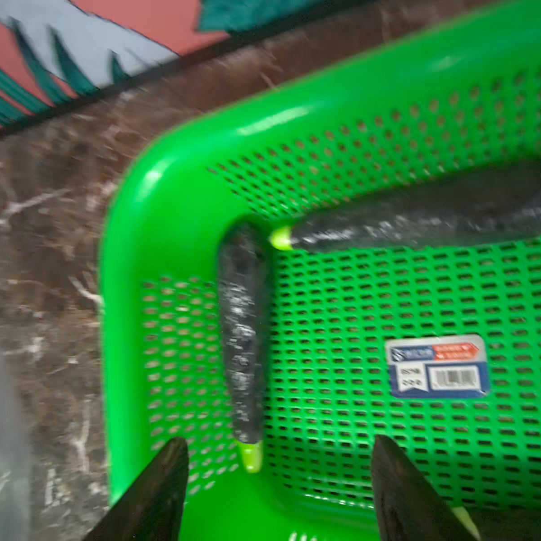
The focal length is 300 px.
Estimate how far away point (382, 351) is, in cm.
20.4
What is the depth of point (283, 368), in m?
0.230
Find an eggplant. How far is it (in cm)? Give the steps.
Position in the image: (498, 204)
Endpoints: (429, 182), (440, 245)
Apparent size = sqrt((440 - 429)^2 + (245 - 182)^2) = 64 px
Actual size ≈ 3.3 cm
Distance = focal length * actual size / apparent size = 300 * 3.3 / 64 = 15.5 cm
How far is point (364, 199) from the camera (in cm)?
18.4
